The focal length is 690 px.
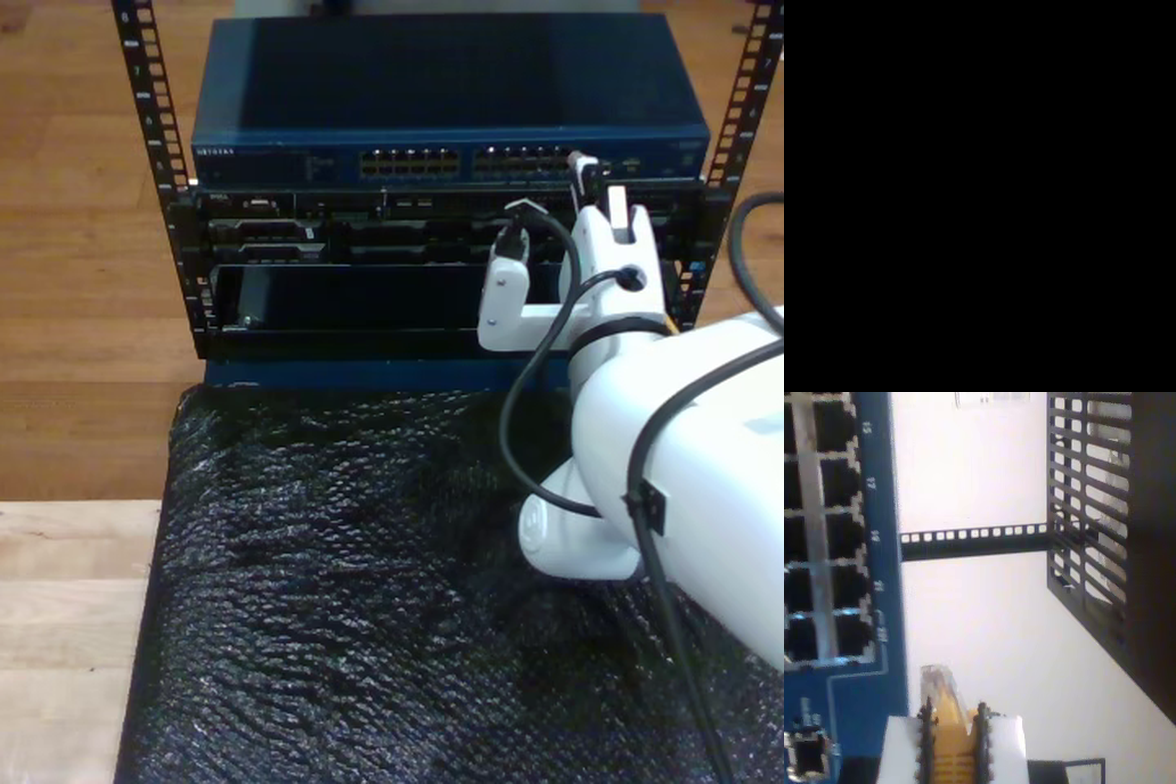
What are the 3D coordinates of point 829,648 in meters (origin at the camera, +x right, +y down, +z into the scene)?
(-0.042, 0.017, 0.190)

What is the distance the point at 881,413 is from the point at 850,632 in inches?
2.34

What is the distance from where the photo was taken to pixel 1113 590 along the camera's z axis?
46.8 centimetres

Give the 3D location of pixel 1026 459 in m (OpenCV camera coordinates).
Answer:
(0.174, -0.485, 2.626)

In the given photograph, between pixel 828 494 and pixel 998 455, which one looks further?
pixel 998 455

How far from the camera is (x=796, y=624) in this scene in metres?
0.186

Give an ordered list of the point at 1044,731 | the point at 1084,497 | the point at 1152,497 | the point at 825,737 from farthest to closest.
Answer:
the point at 1044,731, the point at 1084,497, the point at 1152,497, the point at 825,737

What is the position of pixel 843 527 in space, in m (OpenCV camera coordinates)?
(-0.036, -0.016, 0.181)

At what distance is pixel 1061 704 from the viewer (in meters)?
3.542

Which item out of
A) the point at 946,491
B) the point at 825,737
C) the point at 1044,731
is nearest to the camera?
the point at 825,737

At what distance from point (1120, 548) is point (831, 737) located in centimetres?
29.0

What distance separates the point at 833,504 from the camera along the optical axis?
17.9 cm

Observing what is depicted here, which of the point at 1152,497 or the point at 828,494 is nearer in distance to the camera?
the point at 828,494

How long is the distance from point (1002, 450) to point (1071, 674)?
1.333 m

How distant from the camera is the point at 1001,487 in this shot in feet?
8.634

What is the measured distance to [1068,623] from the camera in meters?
3.391

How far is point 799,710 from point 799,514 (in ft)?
0.181

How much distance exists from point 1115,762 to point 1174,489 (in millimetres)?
3564

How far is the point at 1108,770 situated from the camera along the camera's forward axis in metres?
3.732

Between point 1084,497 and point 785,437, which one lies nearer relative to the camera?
point 785,437

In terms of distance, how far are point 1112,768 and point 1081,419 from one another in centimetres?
346.5

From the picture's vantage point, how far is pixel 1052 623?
3.373m

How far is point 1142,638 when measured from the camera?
1.383 ft
